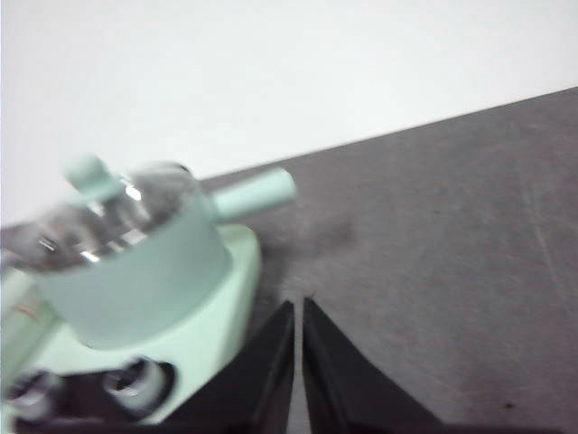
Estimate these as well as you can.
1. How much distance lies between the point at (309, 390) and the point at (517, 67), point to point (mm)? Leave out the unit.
707
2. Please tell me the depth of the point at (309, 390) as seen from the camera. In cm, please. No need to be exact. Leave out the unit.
11
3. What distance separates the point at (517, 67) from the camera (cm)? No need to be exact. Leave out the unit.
65
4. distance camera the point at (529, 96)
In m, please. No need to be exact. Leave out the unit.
0.68
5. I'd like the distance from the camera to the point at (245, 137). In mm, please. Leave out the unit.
751
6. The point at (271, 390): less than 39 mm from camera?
No
